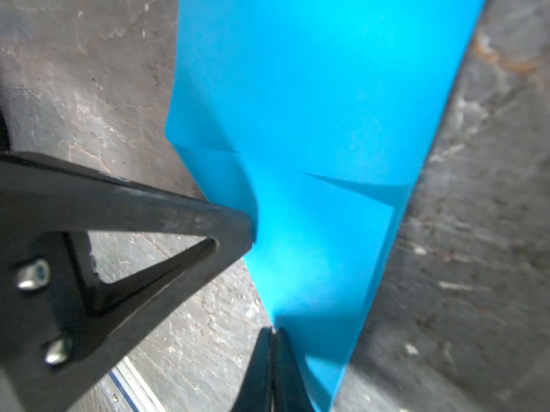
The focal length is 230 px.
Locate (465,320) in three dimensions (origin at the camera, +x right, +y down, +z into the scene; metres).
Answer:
(0.054, 0.031, 0.066)

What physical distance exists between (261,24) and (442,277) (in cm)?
9.1

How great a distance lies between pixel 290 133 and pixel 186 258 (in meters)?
0.058

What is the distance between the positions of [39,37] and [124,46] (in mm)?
110

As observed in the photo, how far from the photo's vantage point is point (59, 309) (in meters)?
0.062

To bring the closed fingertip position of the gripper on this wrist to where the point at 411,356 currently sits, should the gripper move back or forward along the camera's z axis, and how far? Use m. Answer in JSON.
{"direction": "back", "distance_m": 0.018}

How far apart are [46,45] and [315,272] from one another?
22.8cm

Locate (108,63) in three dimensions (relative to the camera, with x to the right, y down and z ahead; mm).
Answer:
(-91, -73, 126)

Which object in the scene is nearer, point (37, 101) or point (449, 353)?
point (449, 353)

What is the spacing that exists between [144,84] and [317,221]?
10.6 cm

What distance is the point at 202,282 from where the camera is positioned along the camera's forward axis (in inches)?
3.37

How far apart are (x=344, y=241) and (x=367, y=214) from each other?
12mm

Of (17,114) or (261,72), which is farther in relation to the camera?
(17,114)

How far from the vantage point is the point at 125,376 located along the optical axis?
24.6 cm

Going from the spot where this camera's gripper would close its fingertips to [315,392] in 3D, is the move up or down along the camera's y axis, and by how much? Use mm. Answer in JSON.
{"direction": "down", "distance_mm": 24}

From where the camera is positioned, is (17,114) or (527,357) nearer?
(527,357)

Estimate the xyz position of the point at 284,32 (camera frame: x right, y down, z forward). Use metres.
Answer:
(0.003, -0.050, 0.071)

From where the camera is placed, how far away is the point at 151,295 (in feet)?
0.251

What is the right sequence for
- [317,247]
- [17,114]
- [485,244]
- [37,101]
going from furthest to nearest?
[17,114] → [37,101] → [317,247] → [485,244]

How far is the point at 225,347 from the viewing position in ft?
0.435

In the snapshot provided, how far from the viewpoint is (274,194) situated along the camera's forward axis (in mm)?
88

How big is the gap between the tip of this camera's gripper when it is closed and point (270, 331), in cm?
0.8

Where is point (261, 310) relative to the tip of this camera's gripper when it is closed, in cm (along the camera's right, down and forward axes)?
(-0.5, -0.4, 1.5)

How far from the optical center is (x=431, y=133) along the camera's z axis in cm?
5.9

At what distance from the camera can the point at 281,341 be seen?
3.22 inches

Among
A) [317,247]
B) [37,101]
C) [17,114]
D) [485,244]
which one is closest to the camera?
[485,244]

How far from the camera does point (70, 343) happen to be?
6.4 centimetres
